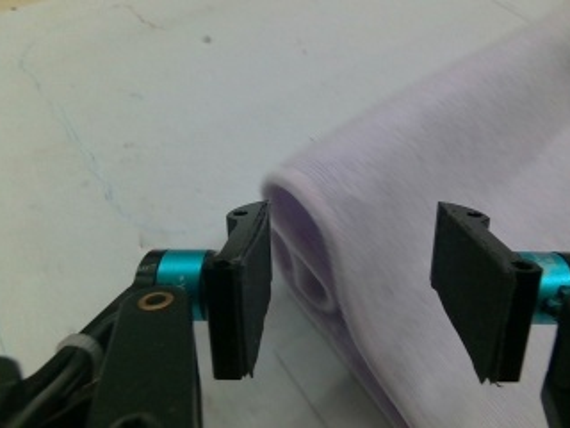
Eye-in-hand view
Input: quick q: the spot at (471, 289) under 20 centimetres from the cam? Yes or no?
Output: Yes.
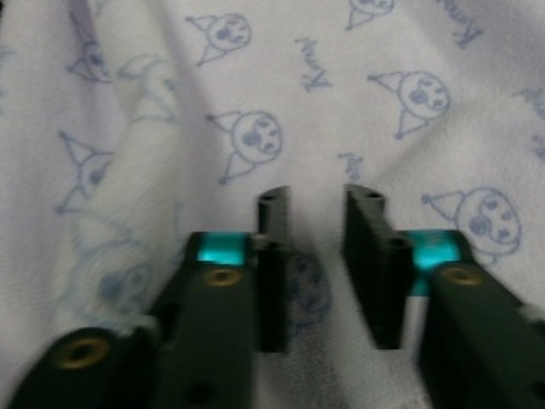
Input: quick q: the spot at (319, 161) under 35 centimetres from the cam? Yes or no?
Output: Yes.
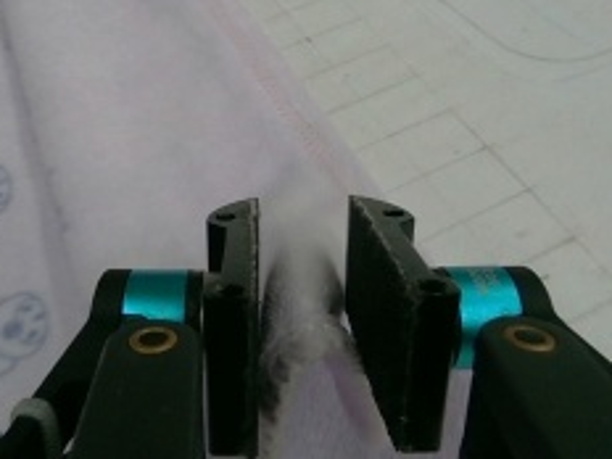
Input: quick q: the spot at (462, 288) under 5 centimetres from the cam? Yes or no?
Output: No.
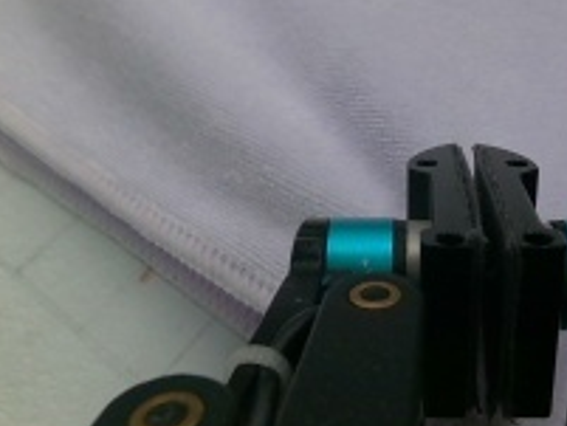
Input: quick q: the spot at (452, 69) under 8 centimetres from the cam? Yes or no?
Output: No.
